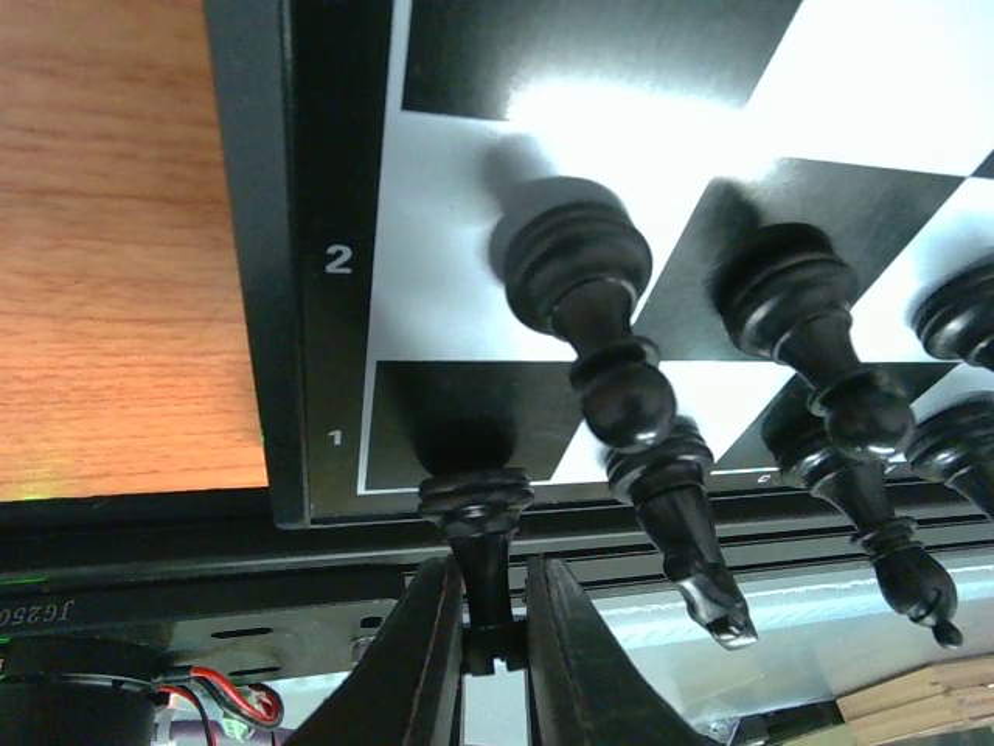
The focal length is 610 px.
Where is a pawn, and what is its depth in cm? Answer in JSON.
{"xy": [785, 299], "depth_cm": 6.9}
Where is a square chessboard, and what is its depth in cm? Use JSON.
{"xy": [730, 117], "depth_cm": 5.6}
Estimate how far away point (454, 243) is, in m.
0.062
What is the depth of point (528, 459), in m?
0.098
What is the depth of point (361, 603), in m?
0.167
